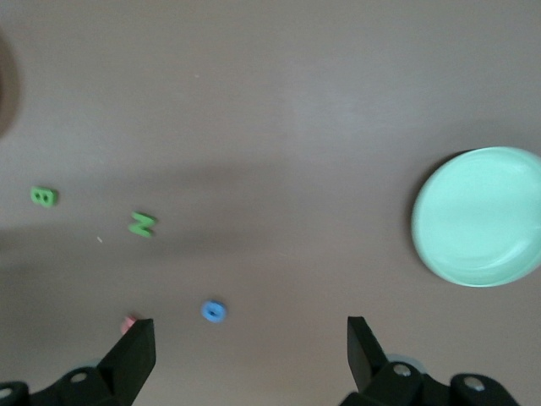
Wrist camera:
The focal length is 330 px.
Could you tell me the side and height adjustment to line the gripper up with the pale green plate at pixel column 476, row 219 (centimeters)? 30.6 cm right, 0.3 cm up
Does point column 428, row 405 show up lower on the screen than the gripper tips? yes
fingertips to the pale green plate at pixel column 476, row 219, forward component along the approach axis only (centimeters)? 30.1 cm
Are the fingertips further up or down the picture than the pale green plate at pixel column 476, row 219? down
